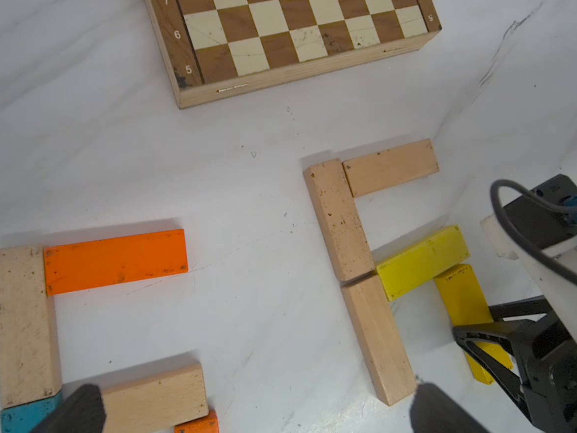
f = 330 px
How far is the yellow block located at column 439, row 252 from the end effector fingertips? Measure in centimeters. roughly 24.2 cm
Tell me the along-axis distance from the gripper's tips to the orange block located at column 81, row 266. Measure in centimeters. roughly 11.8 cm
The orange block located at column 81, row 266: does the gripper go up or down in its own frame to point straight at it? down
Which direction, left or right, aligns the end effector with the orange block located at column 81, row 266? left
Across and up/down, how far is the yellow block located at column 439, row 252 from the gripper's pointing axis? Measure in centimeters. right 15.3 cm, down 6.5 cm
